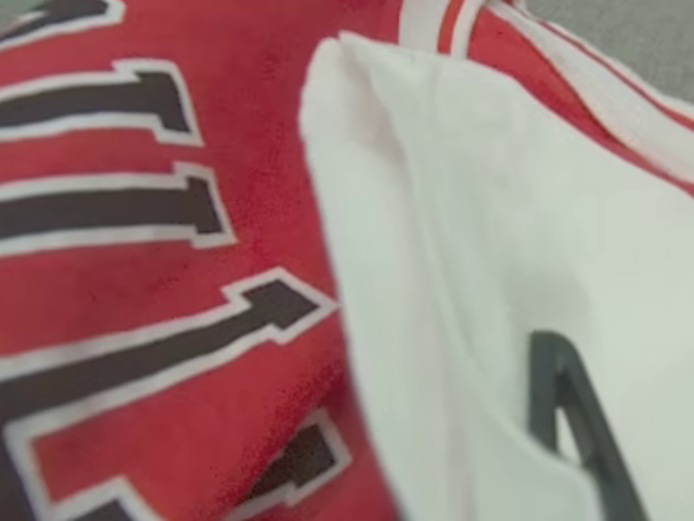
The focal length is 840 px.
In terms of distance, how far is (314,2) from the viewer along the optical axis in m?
0.17

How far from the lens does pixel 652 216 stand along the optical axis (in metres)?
0.15

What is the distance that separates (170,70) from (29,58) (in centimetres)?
1.9

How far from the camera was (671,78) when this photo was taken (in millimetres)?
211

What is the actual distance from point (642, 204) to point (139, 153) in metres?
0.09

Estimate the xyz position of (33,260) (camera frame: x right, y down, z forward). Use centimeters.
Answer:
(-3.3, 0.0, 9.9)

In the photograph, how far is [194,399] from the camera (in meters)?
0.10

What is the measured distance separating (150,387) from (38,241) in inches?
0.79

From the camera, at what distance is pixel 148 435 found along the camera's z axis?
0.10 m

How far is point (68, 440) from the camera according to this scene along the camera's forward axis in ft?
0.31

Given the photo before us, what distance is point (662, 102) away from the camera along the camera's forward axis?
0.19m

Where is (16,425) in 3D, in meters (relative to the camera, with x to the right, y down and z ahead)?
(-0.032, 0.017, 0.090)

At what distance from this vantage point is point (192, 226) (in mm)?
119

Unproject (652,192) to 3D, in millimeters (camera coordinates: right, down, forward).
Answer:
(59, -14, 155)

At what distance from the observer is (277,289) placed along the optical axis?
123 millimetres
